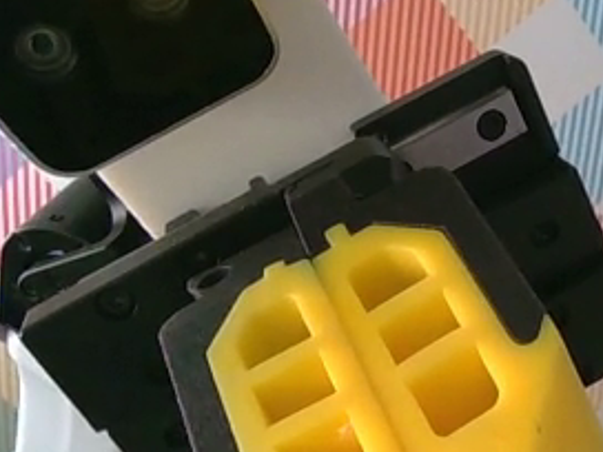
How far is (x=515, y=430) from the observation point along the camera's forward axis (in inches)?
3.97

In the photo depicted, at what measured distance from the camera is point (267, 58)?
0.143 metres

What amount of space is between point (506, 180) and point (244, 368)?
0.230ft

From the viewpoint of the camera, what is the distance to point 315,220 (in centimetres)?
14.1

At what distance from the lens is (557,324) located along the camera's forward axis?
6.62 inches

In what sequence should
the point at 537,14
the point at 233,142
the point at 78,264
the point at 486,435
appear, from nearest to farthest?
the point at 486,435 < the point at 233,142 < the point at 78,264 < the point at 537,14

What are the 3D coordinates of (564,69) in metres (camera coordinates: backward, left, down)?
(-0.750, -0.230, -0.137)

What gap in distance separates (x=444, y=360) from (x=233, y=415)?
0.030 m

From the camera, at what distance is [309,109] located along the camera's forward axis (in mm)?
162

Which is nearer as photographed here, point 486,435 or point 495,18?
point 486,435

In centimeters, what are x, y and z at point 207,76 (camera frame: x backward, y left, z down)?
(-14.2, 1.4, -2.3)

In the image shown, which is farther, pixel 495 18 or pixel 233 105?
pixel 495 18

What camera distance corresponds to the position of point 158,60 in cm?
13.8

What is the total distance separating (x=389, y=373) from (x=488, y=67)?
73mm

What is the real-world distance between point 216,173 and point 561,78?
0.645 metres

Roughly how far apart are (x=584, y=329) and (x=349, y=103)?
64mm

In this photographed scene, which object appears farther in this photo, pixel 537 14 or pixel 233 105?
pixel 537 14

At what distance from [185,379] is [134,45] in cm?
4.9

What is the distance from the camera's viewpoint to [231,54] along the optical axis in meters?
0.141

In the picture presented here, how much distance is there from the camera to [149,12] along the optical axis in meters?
0.133

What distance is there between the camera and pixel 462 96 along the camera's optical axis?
6.45 inches

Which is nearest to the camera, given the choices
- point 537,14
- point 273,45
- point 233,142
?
point 273,45

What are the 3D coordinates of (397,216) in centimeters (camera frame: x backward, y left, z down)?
(-13.5, -1.5, -0.1)
